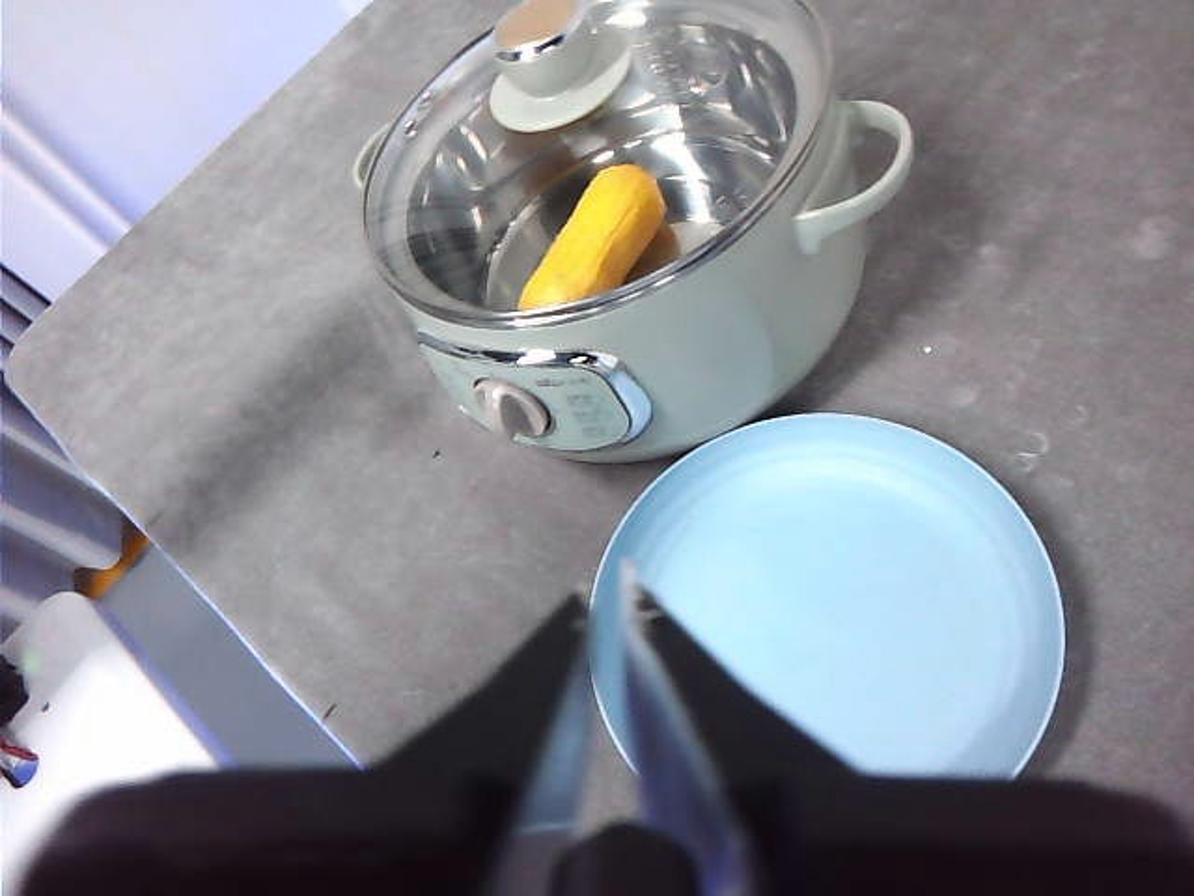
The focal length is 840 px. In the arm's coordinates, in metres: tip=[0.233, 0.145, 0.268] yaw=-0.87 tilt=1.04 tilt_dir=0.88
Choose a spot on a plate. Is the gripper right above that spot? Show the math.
Plate: at (931, 562)
Where the gripper would land: (793, 887)
Gap right in the image ≈ 0.077 m
Gap up in the image ≈ 0.124 m
Image right, in the arm's axes = (cos(yaw), sin(yaw)) = (cos(-0.87), sin(-0.87)) = (0.645, -0.764)
Image up, in the arm's axes = (-sin(yaw), cos(yaw)) = (0.764, 0.645)
Move = gap right × image right + gap up × image up = 0.077 × (0.645, -0.764) + 0.124 × (0.764, 0.645) = (0.144, 0.021) m
Target = tip + move = (0.233, 0.145) + (0.144, 0.021) = (0.377, 0.166) m
Length of the move = √(0.144² + 0.021²) = 0.146 m
Lined up (within 0.02 m)? 0.146 ≥ 0.02, so no
